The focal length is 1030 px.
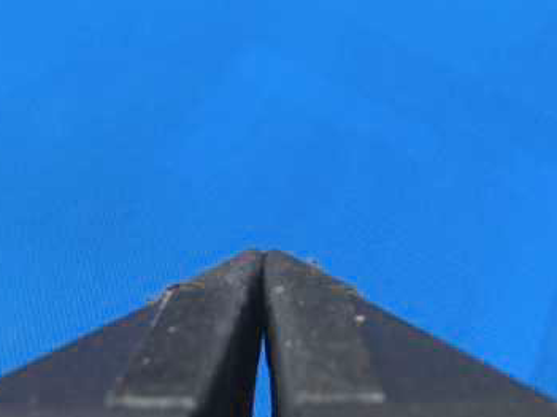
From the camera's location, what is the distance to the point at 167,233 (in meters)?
0.289

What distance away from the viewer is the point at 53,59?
324 mm

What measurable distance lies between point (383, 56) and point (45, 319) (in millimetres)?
160

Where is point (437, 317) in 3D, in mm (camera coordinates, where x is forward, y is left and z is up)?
(291, -45, -31)

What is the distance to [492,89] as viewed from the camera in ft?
1.186

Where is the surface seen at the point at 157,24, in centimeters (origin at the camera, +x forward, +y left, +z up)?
(34.5, 4.0, 6.1)

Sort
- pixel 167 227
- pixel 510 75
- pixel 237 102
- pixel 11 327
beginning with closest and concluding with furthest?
1. pixel 11 327
2. pixel 167 227
3. pixel 237 102
4. pixel 510 75

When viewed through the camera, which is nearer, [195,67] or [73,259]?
[73,259]

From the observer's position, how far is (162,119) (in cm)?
31.8

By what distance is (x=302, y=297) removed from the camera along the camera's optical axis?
120 millimetres

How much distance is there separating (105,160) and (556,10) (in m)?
0.193

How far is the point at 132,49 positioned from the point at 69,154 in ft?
0.169

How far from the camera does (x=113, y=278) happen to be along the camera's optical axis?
0.902 ft

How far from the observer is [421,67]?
1.187 feet

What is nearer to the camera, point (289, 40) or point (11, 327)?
point (11, 327)

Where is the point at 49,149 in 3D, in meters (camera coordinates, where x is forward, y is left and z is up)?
(0.300, 0.066, 0.017)

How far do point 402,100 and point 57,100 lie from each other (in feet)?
0.374

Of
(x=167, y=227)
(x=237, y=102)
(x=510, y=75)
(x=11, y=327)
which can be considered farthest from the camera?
(x=510, y=75)

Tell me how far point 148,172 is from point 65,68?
0.158ft

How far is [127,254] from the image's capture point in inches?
11.06

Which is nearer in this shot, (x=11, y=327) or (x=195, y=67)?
(x=11, y=327)

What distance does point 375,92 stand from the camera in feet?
1.143

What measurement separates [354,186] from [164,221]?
62 mm
